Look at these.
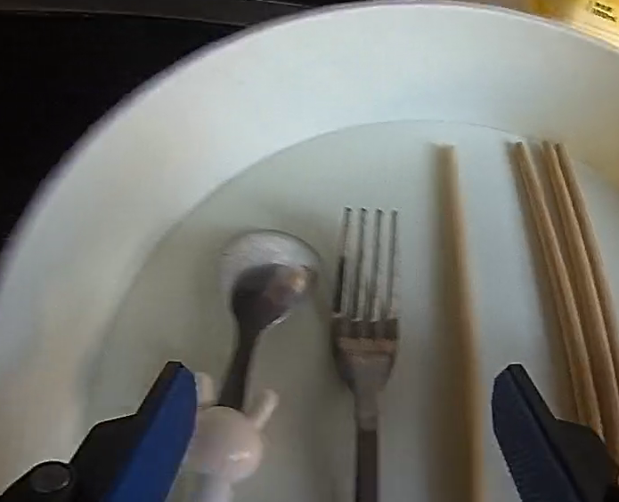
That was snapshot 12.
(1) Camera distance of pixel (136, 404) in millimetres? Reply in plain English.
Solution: The range from the camera to pixel (136, 404) is 162mm.
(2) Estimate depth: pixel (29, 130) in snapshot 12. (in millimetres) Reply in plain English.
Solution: The camera is separated from pixel (29, 130) in snapshot 12 by 243mm.
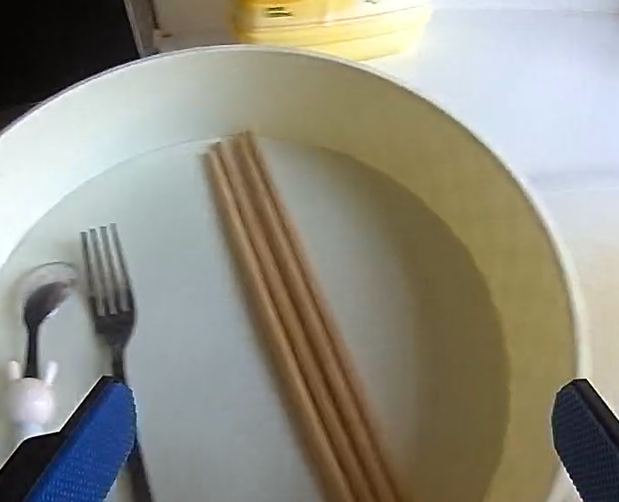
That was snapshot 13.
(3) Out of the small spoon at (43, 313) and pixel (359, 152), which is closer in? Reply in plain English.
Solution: Of the small spoon at (43, 313) and pixel (359, 152), the lower depth value goes to the small spoon at (43, 313).
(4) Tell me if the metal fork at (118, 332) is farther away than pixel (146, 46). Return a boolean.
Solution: false
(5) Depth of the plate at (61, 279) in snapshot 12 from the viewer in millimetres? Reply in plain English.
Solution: Measured from the camera, the plate at (61, 279) in snapshot 12 is 144mm away.
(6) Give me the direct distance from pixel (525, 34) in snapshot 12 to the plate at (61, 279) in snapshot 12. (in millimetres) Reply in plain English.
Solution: The straight-line distance between pixel (525, 34) in snapshot 12 and the plate at (61, 279) in snapshot 12 is 180mm.
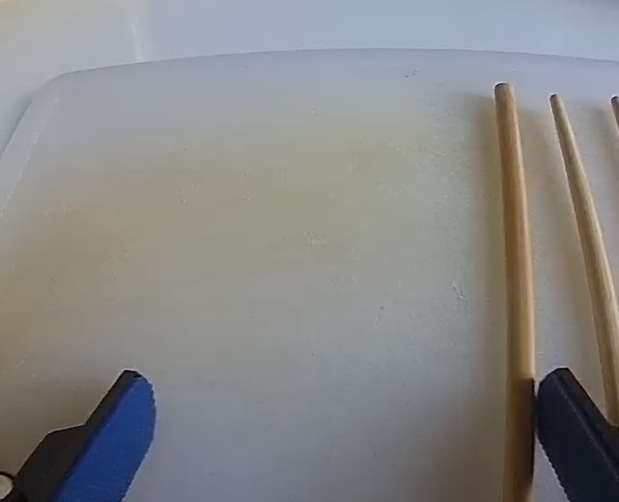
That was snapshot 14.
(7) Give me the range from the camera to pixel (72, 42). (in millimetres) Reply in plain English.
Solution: Measured from the camera, pixel (72, 42) is 239mm away.
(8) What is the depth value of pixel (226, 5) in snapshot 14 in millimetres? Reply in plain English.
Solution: The depth of pixel (226, 5) in snapshot 14 is 247mm.
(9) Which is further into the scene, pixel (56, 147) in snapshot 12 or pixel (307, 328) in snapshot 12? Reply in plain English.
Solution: Given pixel (56, 147) in snapshot 12 and pixel (307, 328) in snapshot 12, the farther one from the lens is pixel (56, 147) in snapshot 12.
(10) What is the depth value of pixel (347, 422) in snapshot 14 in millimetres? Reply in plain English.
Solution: The estimated depth of pixel (347, 422) in snapshot 14 from the camera is 117mm.
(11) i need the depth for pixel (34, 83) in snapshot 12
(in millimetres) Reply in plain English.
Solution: Along the camera's viewing axis, pixel (34, 83) in snapshot 12 is 260mm out.
